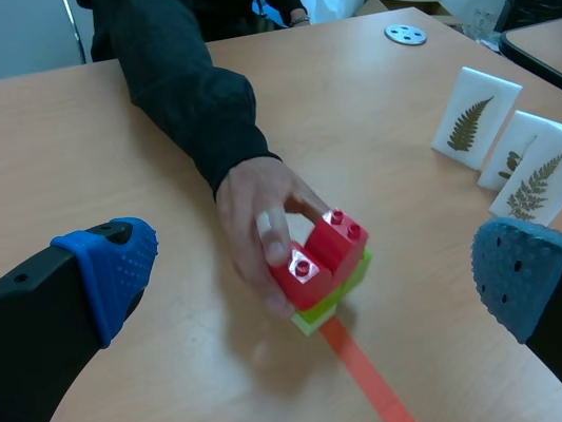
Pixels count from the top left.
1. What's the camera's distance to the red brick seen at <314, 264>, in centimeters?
27.2 cm
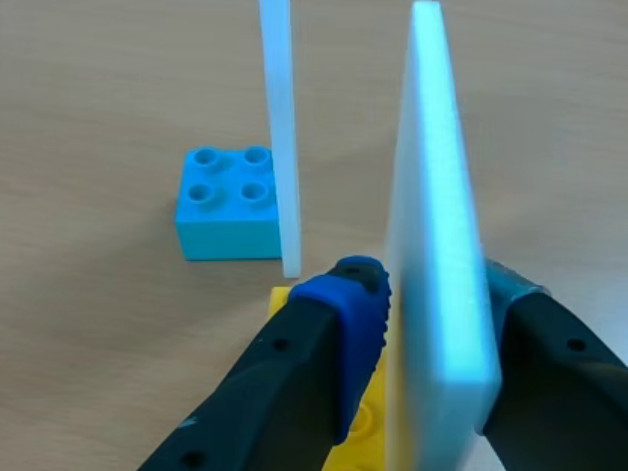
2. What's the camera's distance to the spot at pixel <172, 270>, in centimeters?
19.0 cm
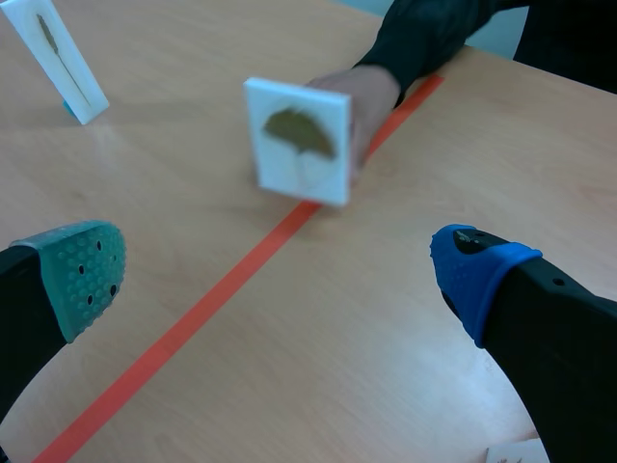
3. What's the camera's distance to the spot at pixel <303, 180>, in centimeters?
33.6 cm
